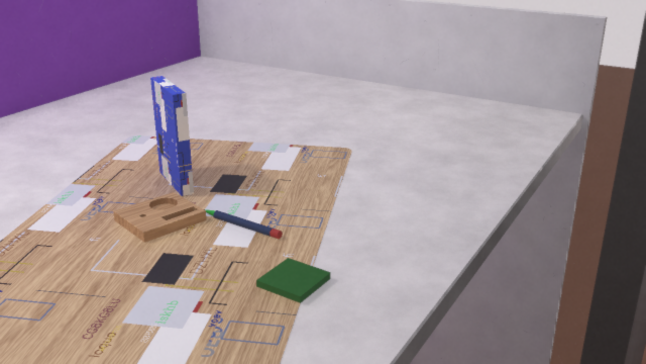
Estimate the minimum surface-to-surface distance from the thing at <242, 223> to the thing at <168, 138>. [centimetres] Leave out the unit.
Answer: 5.9
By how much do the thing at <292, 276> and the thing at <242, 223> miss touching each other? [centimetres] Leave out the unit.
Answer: 5.4
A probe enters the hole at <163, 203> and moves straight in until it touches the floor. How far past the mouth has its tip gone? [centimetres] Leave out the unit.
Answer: 0.8
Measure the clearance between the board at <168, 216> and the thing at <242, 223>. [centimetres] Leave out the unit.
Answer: 0.6
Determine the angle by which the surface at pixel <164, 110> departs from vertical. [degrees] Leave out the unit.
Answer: 0
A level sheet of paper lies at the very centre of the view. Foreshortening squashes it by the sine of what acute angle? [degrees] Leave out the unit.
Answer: 23
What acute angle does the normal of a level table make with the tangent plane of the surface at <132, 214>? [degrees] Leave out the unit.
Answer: 90
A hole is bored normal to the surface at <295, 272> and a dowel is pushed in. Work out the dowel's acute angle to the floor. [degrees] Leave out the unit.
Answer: 90
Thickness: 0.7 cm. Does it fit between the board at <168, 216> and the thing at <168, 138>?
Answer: Yes.
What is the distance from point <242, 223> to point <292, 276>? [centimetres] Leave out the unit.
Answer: 13.4
